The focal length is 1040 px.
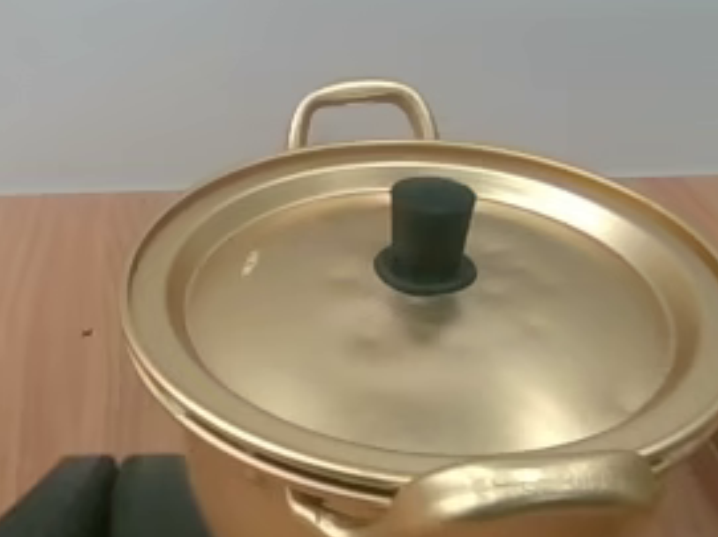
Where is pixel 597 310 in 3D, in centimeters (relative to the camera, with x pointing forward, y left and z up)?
(28.8, -6.4, -1.2)

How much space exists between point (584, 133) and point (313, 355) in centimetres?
28.5

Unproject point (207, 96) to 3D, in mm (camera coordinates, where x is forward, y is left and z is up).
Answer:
(472, 70, 79)

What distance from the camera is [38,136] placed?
47.0 cm

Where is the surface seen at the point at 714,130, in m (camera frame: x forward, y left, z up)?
(0.517, -0.169, 0.066)

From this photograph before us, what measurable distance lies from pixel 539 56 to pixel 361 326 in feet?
0.833

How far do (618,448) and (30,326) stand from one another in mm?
255

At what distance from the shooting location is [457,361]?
263 millimetres

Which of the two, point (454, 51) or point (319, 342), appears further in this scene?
point (454, 51)

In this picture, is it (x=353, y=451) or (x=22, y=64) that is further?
(x=22, y=64)

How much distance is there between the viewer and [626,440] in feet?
0.784

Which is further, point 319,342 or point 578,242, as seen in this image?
point 578,242

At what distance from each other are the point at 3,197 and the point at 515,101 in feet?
0.811

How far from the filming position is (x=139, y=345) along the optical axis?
0.262 m

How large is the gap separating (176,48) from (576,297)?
0.797ft

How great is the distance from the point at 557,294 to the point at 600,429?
53 mm

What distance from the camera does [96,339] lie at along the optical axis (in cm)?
38.8

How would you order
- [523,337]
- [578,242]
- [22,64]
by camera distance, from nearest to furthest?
[523,337] → [578,242] → [22,64]

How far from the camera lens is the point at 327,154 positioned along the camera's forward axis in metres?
0.354

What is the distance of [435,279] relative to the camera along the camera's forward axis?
28.3 centimetres

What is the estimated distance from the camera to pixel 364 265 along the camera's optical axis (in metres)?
0.291

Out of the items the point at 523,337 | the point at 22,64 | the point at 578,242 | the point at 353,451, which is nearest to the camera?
the point at 353,451

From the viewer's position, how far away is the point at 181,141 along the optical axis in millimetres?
482
